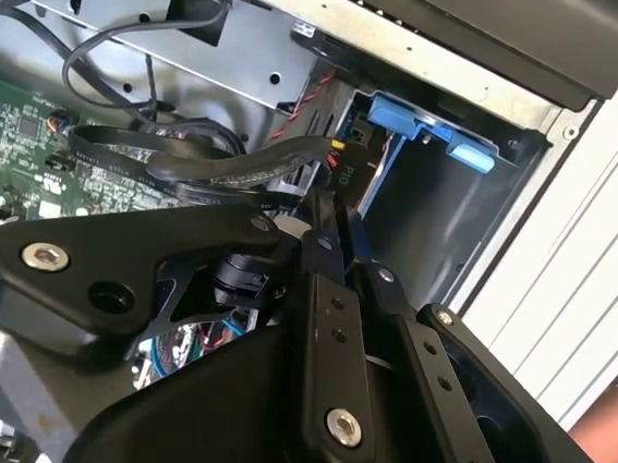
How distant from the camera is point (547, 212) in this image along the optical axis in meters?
0.334

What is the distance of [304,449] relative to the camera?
2.42 inches

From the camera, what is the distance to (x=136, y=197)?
1.002 feet

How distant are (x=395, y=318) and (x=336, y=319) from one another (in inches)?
0.81

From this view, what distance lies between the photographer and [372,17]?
12.9 cm

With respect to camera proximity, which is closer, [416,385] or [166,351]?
[416,385]

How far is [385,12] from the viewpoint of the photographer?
129mm

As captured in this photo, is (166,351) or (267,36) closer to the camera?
(267,36)

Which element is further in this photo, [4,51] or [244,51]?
[4,51]

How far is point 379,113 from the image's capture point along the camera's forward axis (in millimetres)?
149

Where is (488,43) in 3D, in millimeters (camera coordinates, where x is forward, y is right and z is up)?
(132, 55, 58)

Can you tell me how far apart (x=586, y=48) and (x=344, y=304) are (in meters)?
0.113

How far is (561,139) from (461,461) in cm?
11.9

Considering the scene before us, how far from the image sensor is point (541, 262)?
1.149 feet

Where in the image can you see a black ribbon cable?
(238, 167)

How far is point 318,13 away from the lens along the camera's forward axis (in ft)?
0.421

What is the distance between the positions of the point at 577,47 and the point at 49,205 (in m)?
0.322

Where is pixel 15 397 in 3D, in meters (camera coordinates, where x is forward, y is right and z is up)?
(0.066, -0.045, -0.025)
